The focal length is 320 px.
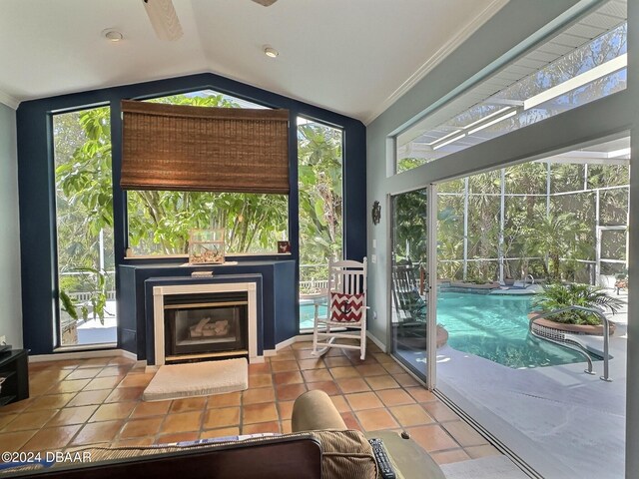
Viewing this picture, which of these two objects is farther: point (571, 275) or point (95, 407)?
point (571, 275)

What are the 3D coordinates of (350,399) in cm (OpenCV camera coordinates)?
(27, 136, 276)

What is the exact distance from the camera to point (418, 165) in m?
3.09

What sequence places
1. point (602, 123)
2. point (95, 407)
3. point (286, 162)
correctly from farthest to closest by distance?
point (286, 162) → point (95, 407) → point (602, 123)

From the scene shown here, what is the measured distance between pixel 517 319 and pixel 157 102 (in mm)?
6868

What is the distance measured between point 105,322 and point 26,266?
3.33 ft

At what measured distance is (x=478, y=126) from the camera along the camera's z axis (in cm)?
235

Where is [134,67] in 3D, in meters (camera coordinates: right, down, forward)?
(-1.97, -1.83, 3.45)

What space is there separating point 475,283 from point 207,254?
6.49 m

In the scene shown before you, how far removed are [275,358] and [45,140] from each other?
3.57 metres

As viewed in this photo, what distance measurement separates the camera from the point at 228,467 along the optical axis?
76cm

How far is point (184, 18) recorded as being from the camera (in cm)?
286

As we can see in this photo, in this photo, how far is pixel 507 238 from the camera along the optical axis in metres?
7.81

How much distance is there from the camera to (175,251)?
408 cm

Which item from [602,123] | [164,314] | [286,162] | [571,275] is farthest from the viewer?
[571,275]

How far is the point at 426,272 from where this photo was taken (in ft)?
9.68

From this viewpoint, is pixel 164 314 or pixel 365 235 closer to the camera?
pixel 164 314

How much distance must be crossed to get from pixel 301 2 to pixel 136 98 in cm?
258

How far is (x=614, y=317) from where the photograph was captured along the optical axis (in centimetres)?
368

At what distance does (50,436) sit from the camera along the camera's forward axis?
7.57 feet

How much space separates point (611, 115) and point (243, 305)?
3.34 meters

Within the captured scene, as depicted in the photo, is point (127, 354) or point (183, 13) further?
point (127, 354)

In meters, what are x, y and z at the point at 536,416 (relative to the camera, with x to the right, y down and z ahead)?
(1.79, 1.46, 2.67)
